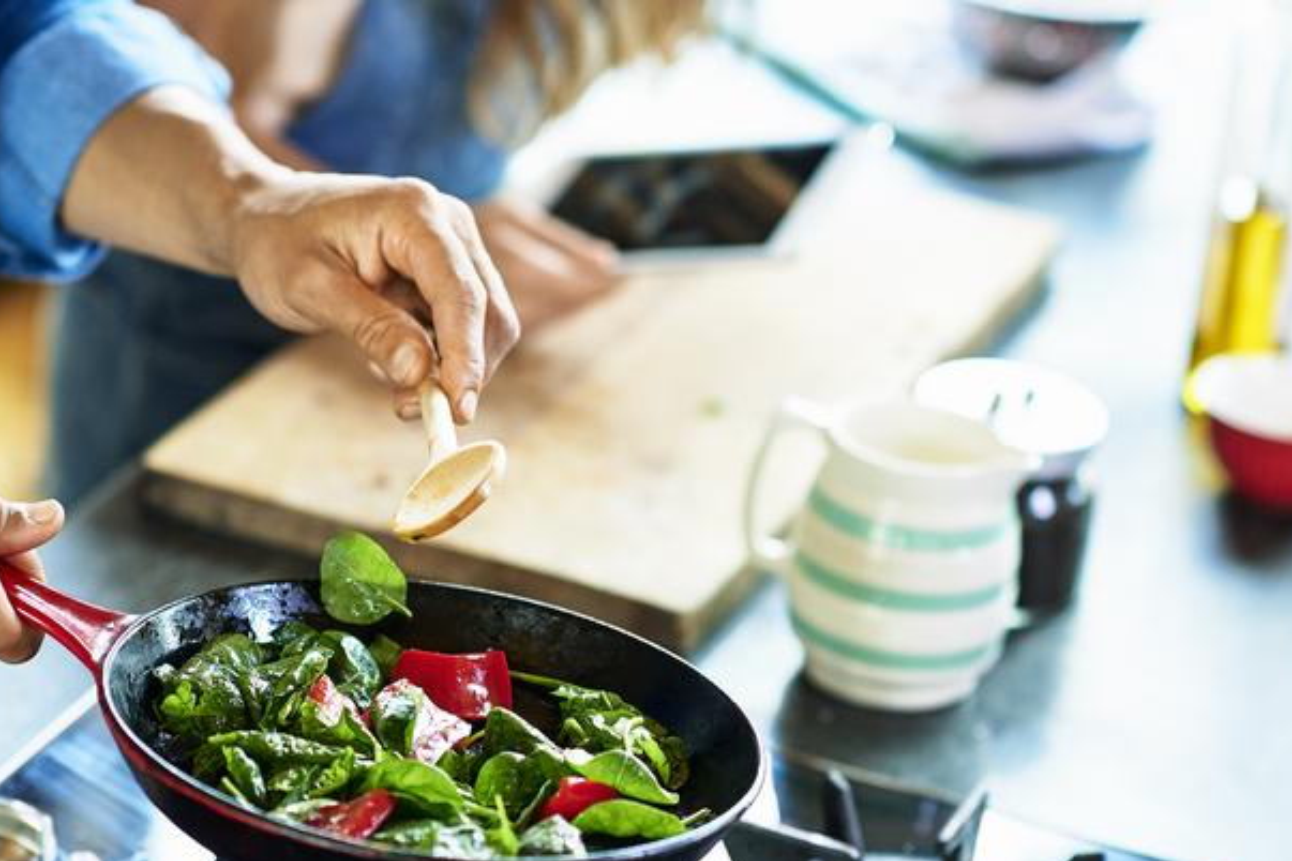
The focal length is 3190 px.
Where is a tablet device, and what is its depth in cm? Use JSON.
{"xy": [688, 198], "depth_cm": 201.2}
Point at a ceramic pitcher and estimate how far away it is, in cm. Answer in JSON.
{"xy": [898, 551], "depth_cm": 148.8}
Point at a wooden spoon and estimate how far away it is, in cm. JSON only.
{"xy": [446, 474], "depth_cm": 130.0}
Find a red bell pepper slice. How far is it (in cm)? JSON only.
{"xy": [459, 680], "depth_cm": 128.3}
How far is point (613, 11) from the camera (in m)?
2.03
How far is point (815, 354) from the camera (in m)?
1.91
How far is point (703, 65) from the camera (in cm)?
248.3
